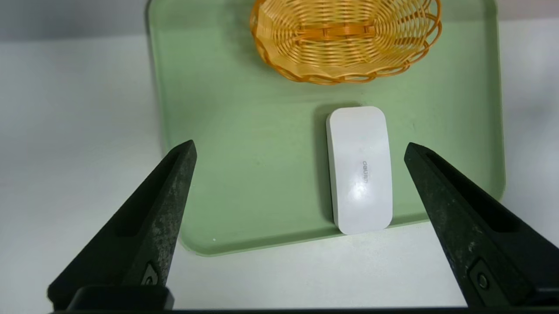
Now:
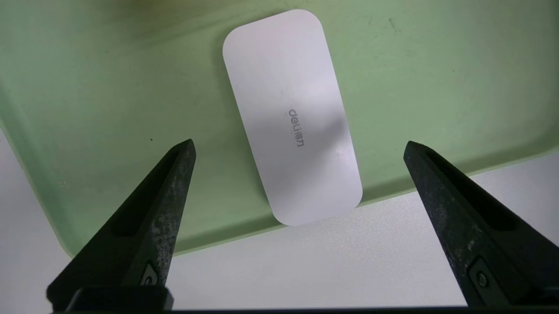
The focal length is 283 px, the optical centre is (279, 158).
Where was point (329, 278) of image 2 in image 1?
[354, 279]
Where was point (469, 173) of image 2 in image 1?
hidden
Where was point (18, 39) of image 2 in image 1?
[188, 80]
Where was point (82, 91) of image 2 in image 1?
[221, 121]
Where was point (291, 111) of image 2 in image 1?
[364, 162]
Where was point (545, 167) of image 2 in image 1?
hidden
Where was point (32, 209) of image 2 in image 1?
hidden
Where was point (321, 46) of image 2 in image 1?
[384, 129]
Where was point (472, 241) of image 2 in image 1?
on the gripper
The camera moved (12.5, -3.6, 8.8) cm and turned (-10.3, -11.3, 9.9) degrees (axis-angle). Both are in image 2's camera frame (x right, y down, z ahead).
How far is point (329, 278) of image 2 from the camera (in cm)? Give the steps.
In image 1: (354, 279)
Lens distortion: small
Corrected for the turn = (354, 279) rotated by (10.3, 11.3, -9.9) degrees = (428, 210)
Parallax in x = 428 - 329 = 99 px
Pixels from centre = 428 - 279 = 149 px
Depth = (focal length × move right - pixels from centre × move ahead) / parallax = (283 × 12.5 - 149 × 8.8) / 99 = (3537.5 - 1311.2) / 99 = 2226.3 / 99 = 22.5 cm
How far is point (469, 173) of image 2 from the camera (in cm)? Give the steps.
In image 1: hidden, so can't triangulate
Depth by eye ≈ 20.4 cm
